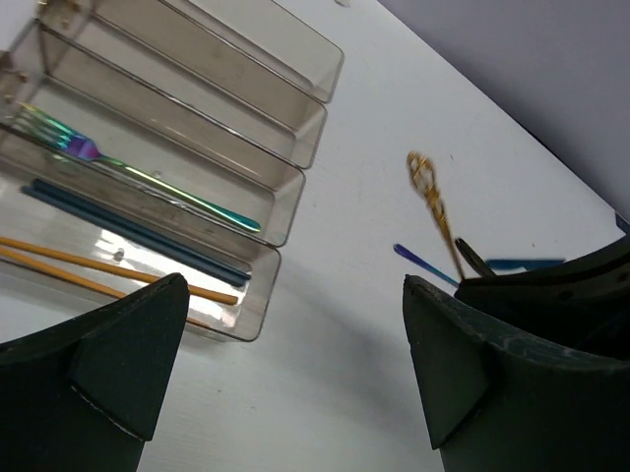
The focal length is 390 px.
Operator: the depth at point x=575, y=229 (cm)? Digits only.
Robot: 69
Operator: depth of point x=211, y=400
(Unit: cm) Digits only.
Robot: 32
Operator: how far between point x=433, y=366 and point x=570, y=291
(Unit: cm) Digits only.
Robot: 19
